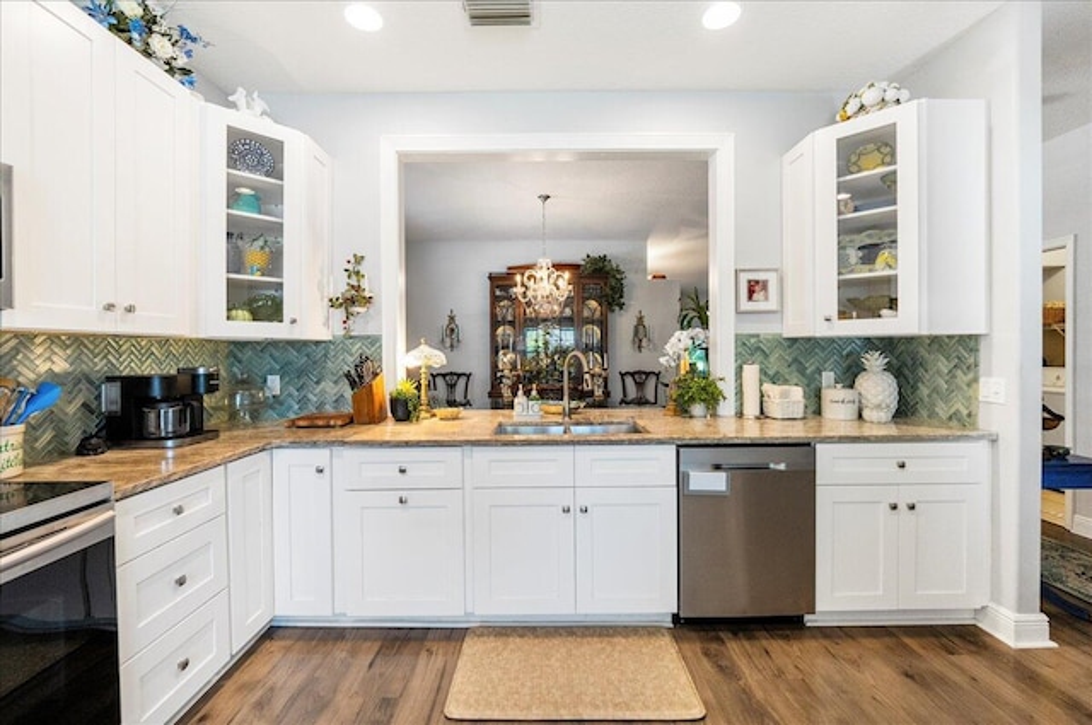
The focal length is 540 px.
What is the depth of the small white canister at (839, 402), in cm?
289.5
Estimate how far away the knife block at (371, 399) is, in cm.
283.2
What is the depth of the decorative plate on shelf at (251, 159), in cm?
258.0
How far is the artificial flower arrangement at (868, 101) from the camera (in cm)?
263.5
